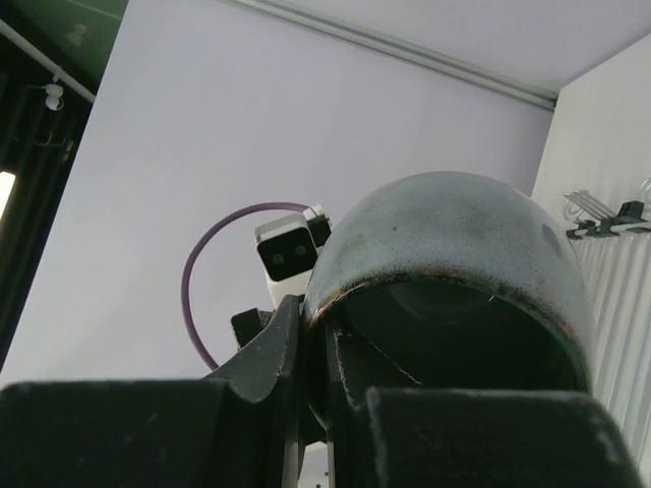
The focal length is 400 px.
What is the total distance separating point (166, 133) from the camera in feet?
2.711

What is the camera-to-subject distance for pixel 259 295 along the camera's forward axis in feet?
2.737

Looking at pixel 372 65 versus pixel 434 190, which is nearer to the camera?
pixel 434 190

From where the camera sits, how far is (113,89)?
82.0 centimetres

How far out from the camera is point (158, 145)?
82.5 centimetres

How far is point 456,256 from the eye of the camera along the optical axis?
0.335ft

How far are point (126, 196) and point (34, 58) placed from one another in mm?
1780

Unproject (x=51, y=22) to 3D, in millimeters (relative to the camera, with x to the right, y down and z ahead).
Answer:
(-1277, -1047, 1837)

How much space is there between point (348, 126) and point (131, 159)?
458mm

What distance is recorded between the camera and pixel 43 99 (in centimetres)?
216.2

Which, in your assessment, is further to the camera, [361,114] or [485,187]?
[361,114]

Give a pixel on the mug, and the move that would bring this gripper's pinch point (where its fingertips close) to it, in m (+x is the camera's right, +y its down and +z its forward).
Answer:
[458,244], offset (0.039, -0.021, -0.044)

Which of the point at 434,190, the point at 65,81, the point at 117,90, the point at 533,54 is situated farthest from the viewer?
the point at 65,81

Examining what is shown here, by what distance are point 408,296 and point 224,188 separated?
0.720 m

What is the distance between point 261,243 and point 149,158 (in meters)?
0.647

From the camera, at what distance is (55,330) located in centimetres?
80.6

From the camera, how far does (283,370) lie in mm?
80

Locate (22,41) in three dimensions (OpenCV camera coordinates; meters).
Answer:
(-1.396, -0.952, 1.822)
